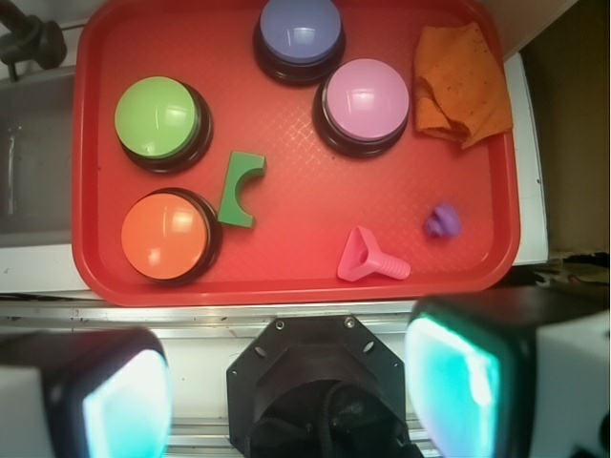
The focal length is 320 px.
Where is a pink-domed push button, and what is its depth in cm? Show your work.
Position in the image: (363, 104)
Edge pixels: (328, 143), (397, 74)
Size in pixels = √((397 − 328)² + (143 − 74)²) = 98 px
Physical size ≈ 8.2 cm
Distance = focal length × physical size / size in pixels = 320 × 8.2 / 98 = 26.8 cm
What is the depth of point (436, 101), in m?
0.276
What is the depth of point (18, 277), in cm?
29.4
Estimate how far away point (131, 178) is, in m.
0.295
